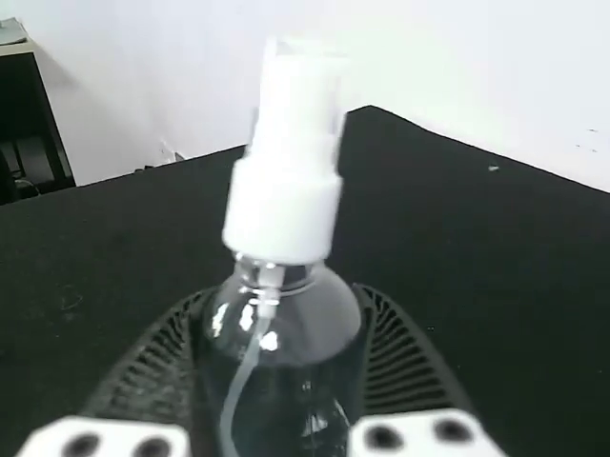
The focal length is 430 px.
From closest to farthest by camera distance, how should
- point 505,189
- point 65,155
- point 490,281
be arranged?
point 490,281
point 505,189
point 65,155

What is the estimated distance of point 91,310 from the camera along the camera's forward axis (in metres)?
0.241

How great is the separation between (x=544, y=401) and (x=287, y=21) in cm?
59.2

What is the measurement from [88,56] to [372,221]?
64.76 inches

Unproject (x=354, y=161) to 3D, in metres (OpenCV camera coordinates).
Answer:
(0.047, -0.054, 0.372)

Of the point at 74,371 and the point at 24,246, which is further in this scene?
the point at 24,246

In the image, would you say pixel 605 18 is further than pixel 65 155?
No

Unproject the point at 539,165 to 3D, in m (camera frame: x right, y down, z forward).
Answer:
(0.207, -0.051, 0.375)

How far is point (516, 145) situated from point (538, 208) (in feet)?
0.378

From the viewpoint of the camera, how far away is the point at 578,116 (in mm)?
339

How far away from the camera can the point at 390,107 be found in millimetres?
508

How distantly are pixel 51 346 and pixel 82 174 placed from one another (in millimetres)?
1724

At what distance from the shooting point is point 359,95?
549mm

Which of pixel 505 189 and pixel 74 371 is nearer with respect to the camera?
pixel 74 371

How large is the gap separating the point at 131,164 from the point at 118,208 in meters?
1.621

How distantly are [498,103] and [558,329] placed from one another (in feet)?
0.815

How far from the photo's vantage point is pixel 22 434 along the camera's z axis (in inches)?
7.18

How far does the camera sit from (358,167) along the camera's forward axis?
363 millimetres

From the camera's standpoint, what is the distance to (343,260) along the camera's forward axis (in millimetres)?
262

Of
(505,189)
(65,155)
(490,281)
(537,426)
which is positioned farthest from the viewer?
(65,155)

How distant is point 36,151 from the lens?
1.638 metres

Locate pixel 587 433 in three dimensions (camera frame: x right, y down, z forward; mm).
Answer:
(112, 82, 167)

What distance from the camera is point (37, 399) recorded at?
0.197 metres
